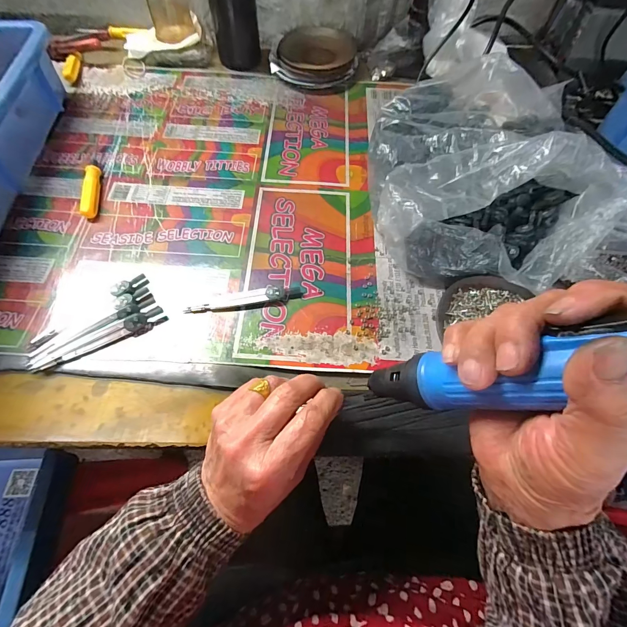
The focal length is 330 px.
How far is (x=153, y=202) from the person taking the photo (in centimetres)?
38.2

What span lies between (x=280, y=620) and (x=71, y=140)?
0.57 metres

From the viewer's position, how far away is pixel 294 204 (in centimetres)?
38.8

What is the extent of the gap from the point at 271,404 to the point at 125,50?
603 mm

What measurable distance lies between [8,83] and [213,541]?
0.47 metres

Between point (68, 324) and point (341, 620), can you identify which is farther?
point (68, 324)

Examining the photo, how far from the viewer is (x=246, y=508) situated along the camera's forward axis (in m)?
0.21

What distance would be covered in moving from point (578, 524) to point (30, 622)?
0.32m

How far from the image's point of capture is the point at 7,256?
0.34m

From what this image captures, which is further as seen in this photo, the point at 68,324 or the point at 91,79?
the point at 91,79

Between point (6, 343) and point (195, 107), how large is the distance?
1.224 ft

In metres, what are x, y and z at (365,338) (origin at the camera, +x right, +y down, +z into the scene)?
(0.050, 0.024, 0.315)

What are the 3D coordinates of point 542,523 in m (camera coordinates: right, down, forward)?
(0.112, 0.103, 0.163)

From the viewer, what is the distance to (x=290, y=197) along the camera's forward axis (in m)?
0.39

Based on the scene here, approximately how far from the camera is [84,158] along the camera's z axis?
40.5 cm

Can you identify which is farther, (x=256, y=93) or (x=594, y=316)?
(x=256, y=93)

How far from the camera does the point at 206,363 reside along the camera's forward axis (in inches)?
11.48

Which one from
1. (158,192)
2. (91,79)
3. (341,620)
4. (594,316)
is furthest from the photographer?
(91,79)

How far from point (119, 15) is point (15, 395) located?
58.8cm

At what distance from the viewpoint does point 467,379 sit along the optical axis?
0.16 metres

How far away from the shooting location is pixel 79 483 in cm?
62.4

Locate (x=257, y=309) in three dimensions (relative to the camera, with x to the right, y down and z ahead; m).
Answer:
(-0.055, -0.004, 0.325)

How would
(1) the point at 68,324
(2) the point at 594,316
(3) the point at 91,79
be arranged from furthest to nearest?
(3) the point at 91,79
(1) the point at 68,324
(2) the point at 594,316
